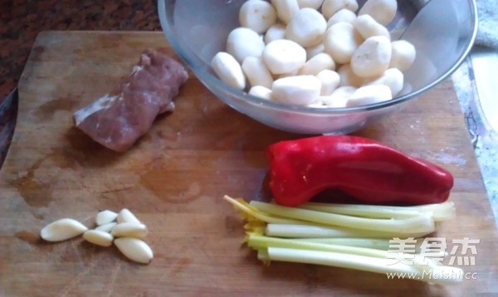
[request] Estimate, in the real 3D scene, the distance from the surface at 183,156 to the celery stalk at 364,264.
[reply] 0.187m.
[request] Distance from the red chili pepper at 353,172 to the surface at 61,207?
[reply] 0.247m.
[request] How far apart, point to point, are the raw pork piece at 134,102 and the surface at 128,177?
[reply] 0.071m.
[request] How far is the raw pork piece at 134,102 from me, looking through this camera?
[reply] 0.731m.
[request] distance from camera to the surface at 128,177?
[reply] 0.708m.
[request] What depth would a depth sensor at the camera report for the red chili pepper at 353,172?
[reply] 0.674m.
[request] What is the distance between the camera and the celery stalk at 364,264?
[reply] 0.644m.
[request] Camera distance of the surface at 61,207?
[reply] 0.692m.
